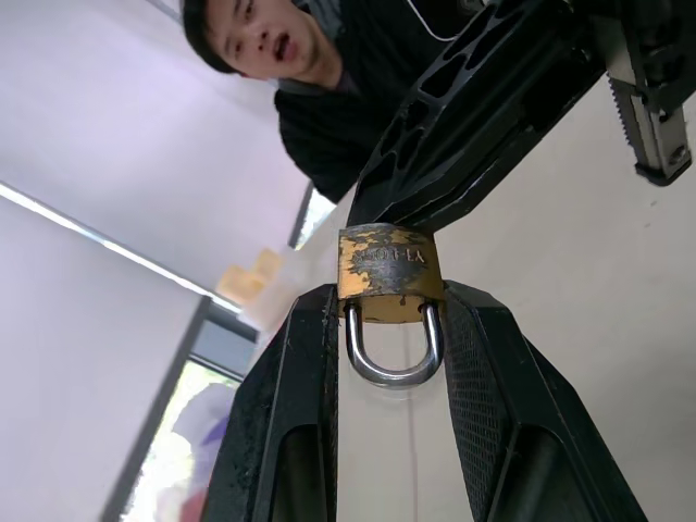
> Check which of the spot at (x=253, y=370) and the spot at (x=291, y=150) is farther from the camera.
The spot at (x=291, y=150), by depth.
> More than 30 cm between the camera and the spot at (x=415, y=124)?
No
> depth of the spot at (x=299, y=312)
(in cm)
It's about 7.8 cm away.
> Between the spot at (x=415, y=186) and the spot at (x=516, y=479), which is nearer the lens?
The spot at (x=516, y=479) is closer to the camera.
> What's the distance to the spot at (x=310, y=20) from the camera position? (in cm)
81.9 cm from the camera.
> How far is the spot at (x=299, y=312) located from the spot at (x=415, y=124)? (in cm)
About 5.6 cm, straight-line.
